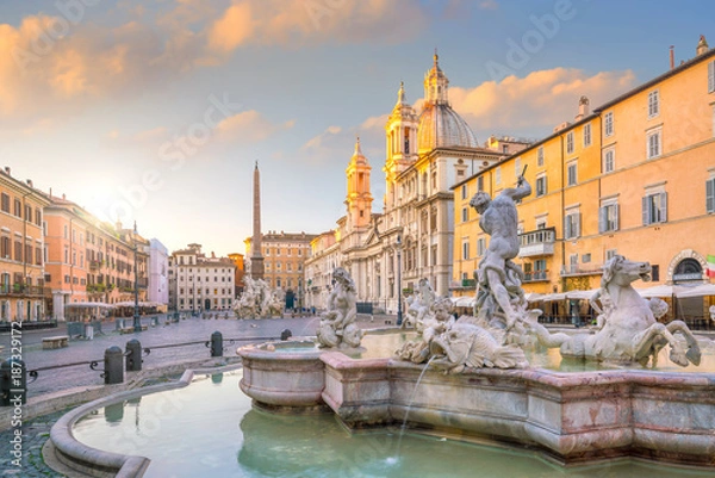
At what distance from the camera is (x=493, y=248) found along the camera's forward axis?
26.6ft

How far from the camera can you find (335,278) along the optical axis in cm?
838

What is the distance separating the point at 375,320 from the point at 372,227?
1295 inches

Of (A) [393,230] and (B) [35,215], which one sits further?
(A) [393,230]

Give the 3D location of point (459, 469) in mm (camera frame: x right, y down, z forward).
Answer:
(995, 2246, 5215)

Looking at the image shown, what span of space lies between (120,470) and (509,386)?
3.87m

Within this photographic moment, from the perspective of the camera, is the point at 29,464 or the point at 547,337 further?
the point at 547,337

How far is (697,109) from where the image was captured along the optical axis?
80.0ft

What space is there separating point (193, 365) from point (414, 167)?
163 ft

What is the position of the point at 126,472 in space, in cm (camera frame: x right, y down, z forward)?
(-216, 219, 500)

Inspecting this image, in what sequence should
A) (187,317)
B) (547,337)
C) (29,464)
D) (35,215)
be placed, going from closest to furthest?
(29,464)
(547,337)
(35,215)
(187,317)

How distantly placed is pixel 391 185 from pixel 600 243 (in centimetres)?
4429

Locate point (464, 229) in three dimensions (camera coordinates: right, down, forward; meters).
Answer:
(9.48, -0.85, 47.44)

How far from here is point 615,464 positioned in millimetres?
5094

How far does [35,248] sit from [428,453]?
45.4 metres

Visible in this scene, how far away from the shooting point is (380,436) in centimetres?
628

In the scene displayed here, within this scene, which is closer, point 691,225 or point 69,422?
point 69,422

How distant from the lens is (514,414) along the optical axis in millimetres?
5414

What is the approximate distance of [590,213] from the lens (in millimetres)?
31969

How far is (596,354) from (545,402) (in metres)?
1.87

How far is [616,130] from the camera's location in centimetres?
2986

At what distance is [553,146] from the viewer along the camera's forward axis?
35.8 metres

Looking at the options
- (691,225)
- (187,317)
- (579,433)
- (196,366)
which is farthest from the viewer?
(187,317)
